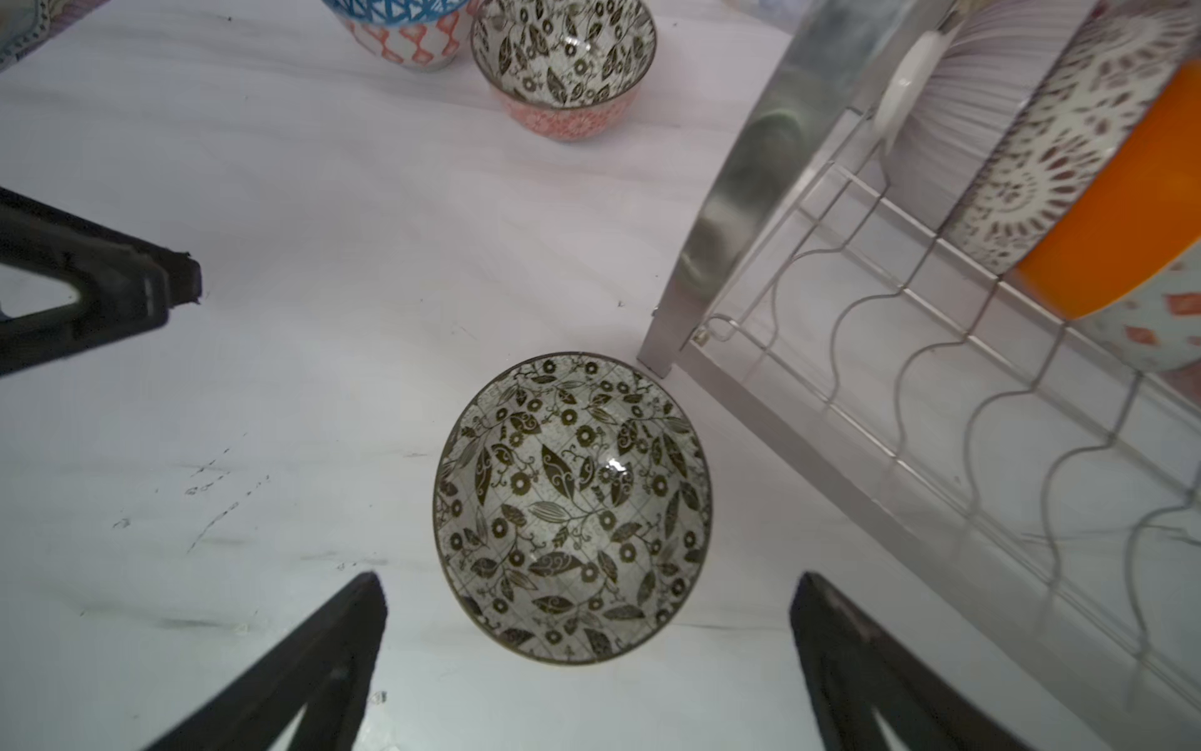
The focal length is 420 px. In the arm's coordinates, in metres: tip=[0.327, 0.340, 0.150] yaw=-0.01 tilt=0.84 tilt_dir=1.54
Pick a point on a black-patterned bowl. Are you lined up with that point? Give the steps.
Black-patterned bowl: at (573, 496)
Where the gripper would land if it went straight down: (576, 559)
Offset right in the picture: about -0.001 m
Offset up in the picture: about 0.029 m
Picture right, in the arm's axes = (cos(yaw), sin(yaw)) = (cos(-0.01), sin(-0.01)) = (1.000, -0.010)
Picture up, in the arm's axes = (-sin(yaw), cos(yaw)) = (0.010, 1.000)
Move = offset right * picture right + offset up * picture up = -0.001 * (1.000, -0.010) + 0.029 * (0.010, 1.000) = (-0.001, 0.029) m
Target = tip + move = (0.327, 0.340) + (-0.001, 0.029) = (0.326, 0.369) m
Length of the move = sqrt((-0.001)^2 + 0.029^2) = 0.029 m
Lined up (within 0.02 m)? 0.029 >= 0.02, so no
